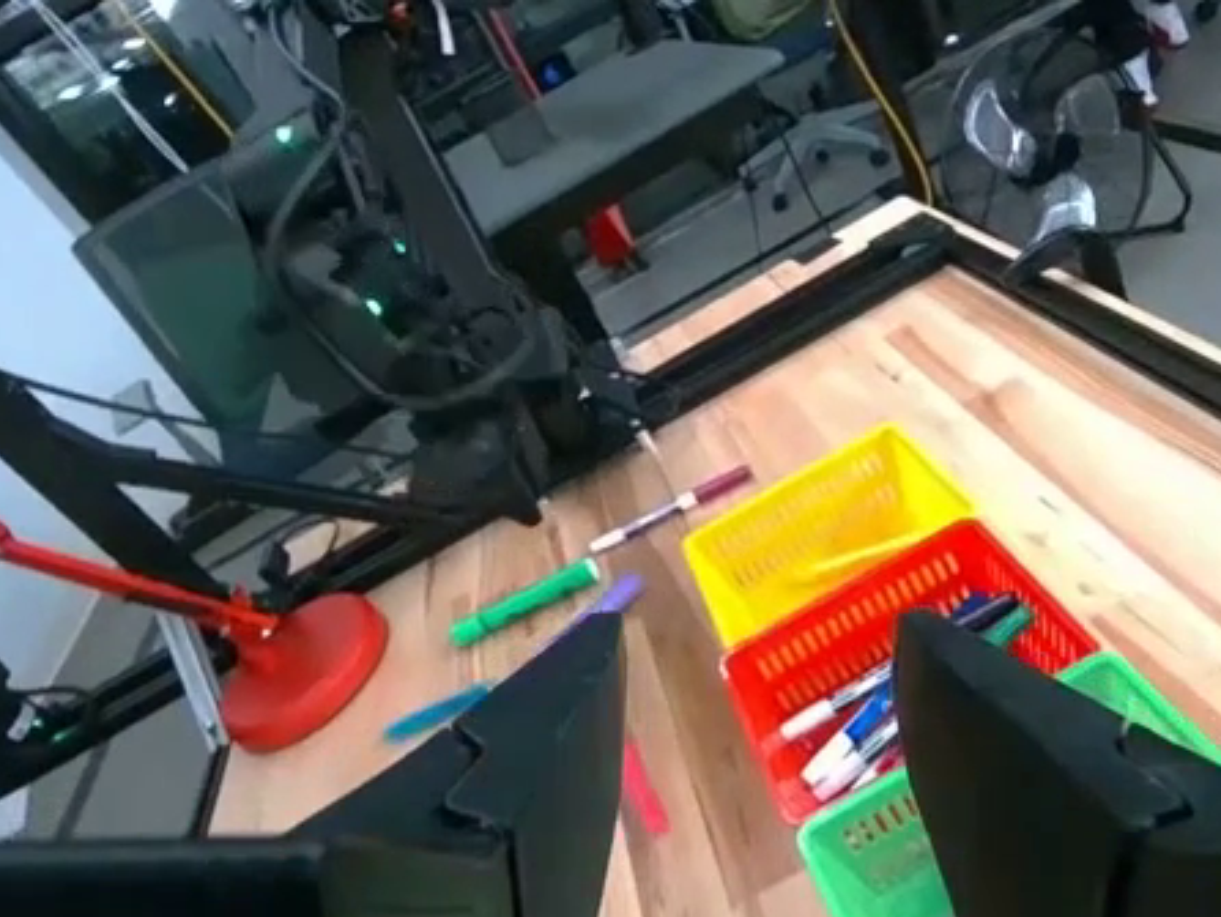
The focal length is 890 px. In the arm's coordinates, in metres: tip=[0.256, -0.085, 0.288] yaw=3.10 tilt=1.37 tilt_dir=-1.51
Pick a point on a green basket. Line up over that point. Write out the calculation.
Green basket: pixel (860, 838)
Spot straight below the gripper: below the image
Offset right in the image ≈ -0.053 m
Offset up in the image ≈ 0.146 m
Image right, in the arm's axes = (cos(yaw), sin(yaw)) = (cos(3.10), sin(3.10)) = (-0.999, 0.042)
Image up, in the arm's axes = (-sin(yaw), cos(yaw)) = (-0.042, -0.999)
Move = offset right × image right + offset up × image up = -0.053 × (-0.999, 0.042) + 0.146 × (-0.042, -0.999) = (0.047, -0.148) m
New position = tip + move = (0.256, -0.085) + (0.047, -0.148) = (0.303, -0.233) m
Distance to move = √(0.047² + (-0.148)²) = 0.155 m
Lined up before the move (within 0.02 m)? 0.155 ≥ 0.02, so no
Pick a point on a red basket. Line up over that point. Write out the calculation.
Red basket: pixel (811, 655)
Spot straight below the gripper: below the image
Offset right in the image ≈ -0.062 m
Offset up in the image ≈ 0.262 m
Image right, in the arm's axes = (cos(yaw), sin(yaw)) = (cos(3.10), sin(3.10)) = (-0.999, 0.042)
Image up, in the arm's axes = (-sin(yaw), cos(yaw)) = (-0.042, -0.999)
Move = offset right × image right + offset up × image up = -0.062 × (-0.999, 0.042) + 0.262 × (-0.042, -0.999) = (0.051, -0.264) m
New position = tip + move = (0.256, -0.085) + (0.051, -0.264) = (0.307, -0.349) m
Distance to move = √(0.051² + (-0.264)²) = 0.269 m
Lined up before the move (within 0.02 m)? 0.269 ≥ 0.02, so no
